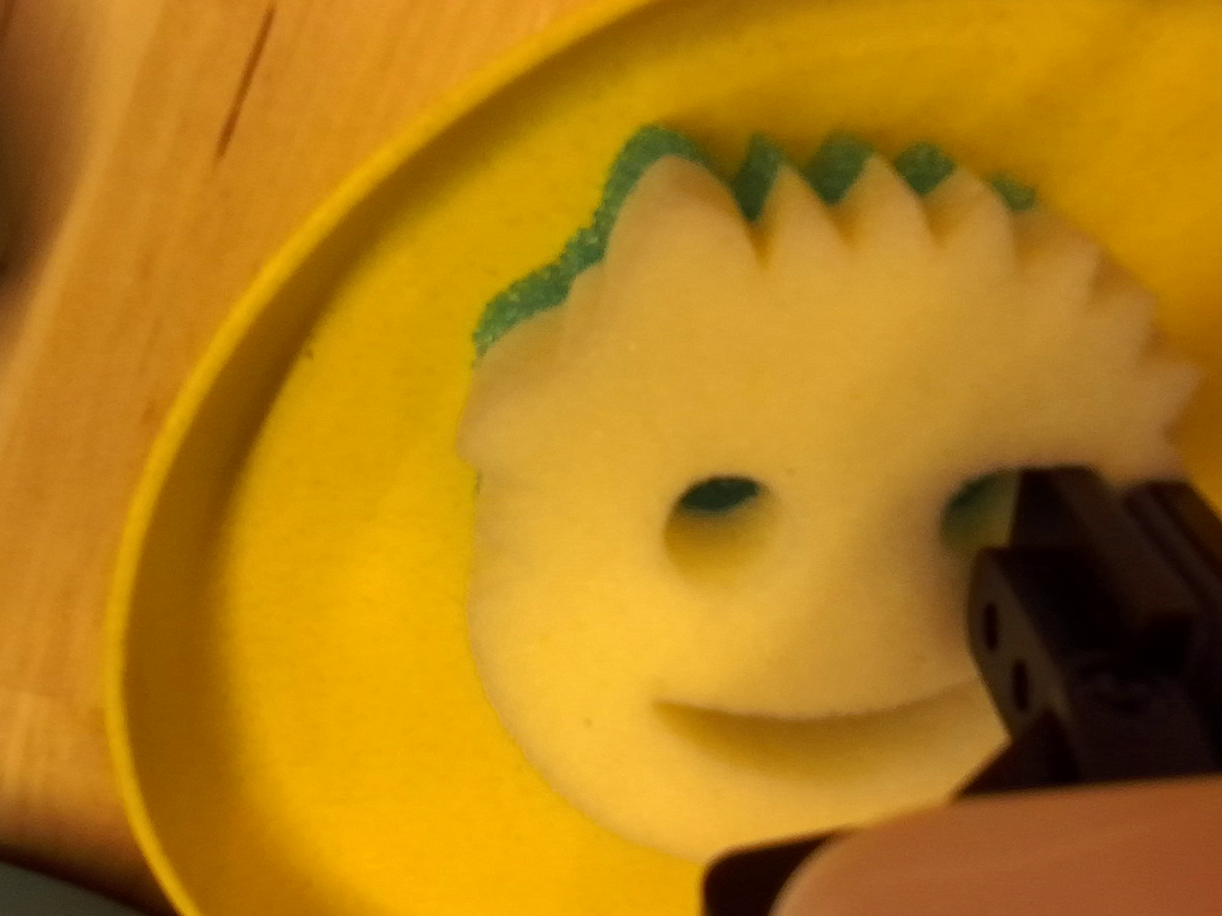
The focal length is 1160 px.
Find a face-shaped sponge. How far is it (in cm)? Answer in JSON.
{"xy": [810, 610], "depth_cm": 15.5}
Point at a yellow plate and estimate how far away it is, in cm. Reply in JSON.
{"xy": [266, 697], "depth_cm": 19.7}
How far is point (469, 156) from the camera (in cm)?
15.0
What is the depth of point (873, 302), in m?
0.137
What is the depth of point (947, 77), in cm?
15.7
